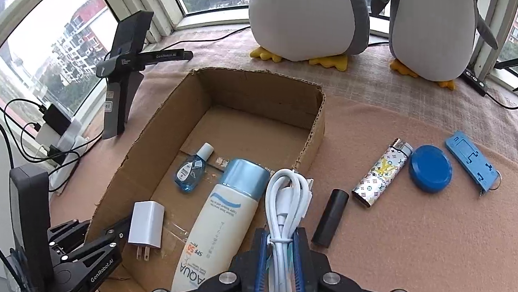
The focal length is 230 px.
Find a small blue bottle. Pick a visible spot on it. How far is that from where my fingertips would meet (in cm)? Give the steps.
Where the fingertips would meet: at (281, 240), depth ≈ 12.9 cm
Small blue bottle: at (192, 169), depth ≈ 22.0 cm
Forward = object depth - fingertip depth = 22.0 - 12.9 = 9.1 cm
Right of the fingertips ≈ -9.1 cm
Down from the fingertips ≈ -4.5 cm
Distance = √(forward² + right² + down²) = √(9.1² + (-9.1)² + (-4.5)²) = 13.6 cm
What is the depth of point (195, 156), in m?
0.23
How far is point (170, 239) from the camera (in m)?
0.21
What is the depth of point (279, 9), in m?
0.22
